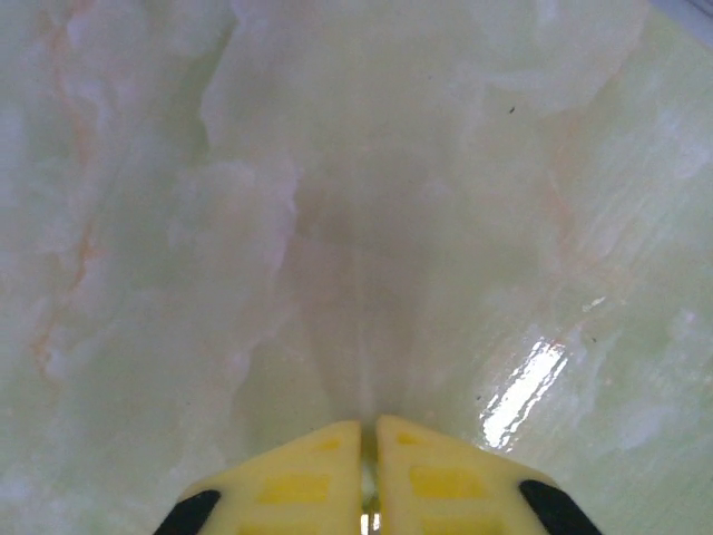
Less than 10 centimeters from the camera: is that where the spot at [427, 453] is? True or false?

true

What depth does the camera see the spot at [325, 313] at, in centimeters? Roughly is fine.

9 centimeters

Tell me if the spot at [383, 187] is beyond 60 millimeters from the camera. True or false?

true

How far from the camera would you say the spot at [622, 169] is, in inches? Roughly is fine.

3 inches

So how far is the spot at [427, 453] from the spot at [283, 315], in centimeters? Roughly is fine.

4 centimeters

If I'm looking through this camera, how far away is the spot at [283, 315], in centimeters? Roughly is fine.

9 centimeters

